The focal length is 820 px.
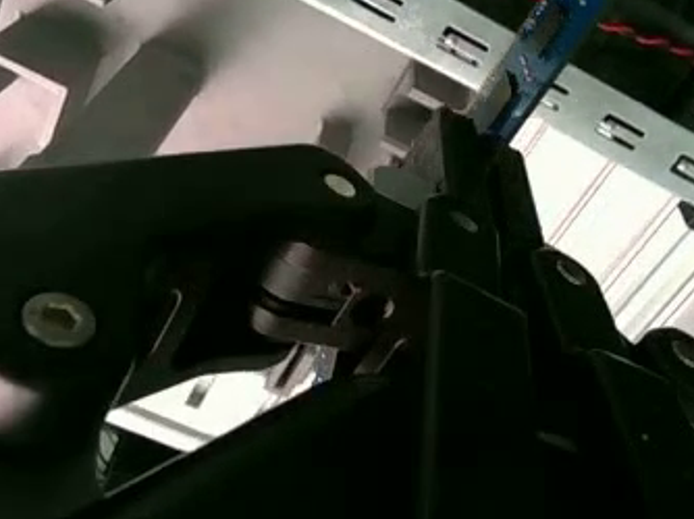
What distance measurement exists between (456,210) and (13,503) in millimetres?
70

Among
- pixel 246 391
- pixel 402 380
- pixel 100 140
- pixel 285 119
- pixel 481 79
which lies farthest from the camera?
pixel 246 391

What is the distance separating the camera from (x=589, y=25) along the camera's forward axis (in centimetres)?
13.8

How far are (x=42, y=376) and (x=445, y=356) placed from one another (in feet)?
0.127

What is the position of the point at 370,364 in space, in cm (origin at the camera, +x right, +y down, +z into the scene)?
(0.3, 1.3, 10.3)

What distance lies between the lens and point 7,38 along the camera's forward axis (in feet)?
1.144

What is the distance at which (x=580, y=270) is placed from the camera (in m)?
0.126

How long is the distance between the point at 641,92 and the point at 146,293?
0.157m

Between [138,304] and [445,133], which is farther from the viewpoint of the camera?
[445,133]

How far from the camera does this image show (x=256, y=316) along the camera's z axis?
0.109 m

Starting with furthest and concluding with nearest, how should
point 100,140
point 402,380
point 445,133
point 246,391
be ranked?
point 246,391 > point 100,140 > point 445,133 > point 402,380

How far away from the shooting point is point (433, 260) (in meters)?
0.105

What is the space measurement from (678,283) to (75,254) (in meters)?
0.389

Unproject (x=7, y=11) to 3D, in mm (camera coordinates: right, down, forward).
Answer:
(-149, -110, 368)

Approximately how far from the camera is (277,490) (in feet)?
0.236

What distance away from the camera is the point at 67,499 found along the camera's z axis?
74mm

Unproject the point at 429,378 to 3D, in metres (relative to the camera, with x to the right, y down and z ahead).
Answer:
(0.008, 0.012, 0.083)

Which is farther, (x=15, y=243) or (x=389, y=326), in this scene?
(x=389, y=326)

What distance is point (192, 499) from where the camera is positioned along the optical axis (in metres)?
0.068

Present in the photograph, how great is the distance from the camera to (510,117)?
149 millimetres

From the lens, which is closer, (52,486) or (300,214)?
(52,486)

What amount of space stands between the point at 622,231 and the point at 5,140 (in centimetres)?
30.4
